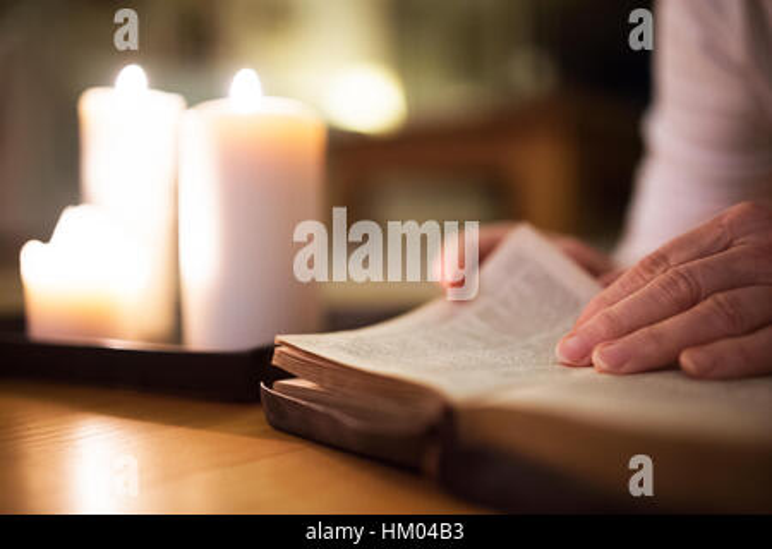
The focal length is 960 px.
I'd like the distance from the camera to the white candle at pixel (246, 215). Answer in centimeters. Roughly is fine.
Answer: About 51 centimeters.
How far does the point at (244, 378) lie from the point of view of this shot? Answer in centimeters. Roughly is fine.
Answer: About 48 centimeters.
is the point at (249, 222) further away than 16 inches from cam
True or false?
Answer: True.
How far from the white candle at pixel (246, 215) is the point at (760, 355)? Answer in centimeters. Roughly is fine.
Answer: About 27 centimeters.
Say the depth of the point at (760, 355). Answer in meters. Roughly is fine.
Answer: About 0.39 meters.
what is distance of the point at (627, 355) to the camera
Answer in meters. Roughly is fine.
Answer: About 0.40 meters.
